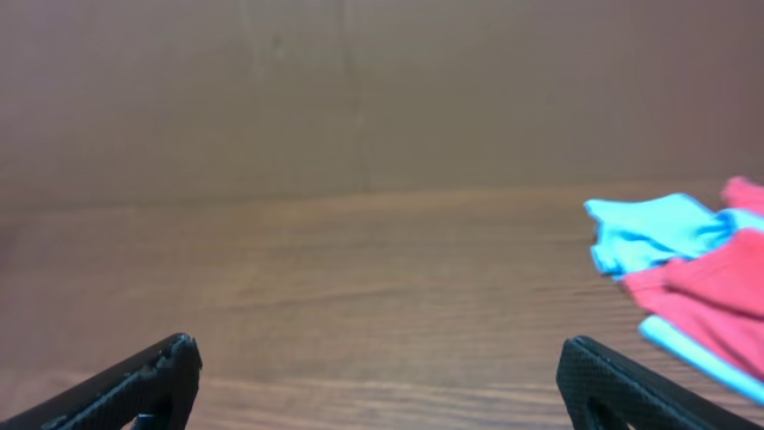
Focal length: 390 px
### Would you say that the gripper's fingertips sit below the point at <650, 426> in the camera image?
No.

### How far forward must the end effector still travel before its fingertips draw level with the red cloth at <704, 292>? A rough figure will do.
That'd be 19 centimeters.

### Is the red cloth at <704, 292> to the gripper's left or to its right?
Right, that's it.

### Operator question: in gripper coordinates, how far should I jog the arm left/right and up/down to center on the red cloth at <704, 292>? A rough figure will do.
Move 27 centimeters right and 12 centimeters down.

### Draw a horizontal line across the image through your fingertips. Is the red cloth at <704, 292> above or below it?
In the image, the red cloth at <704, 292> is above the fingertips.

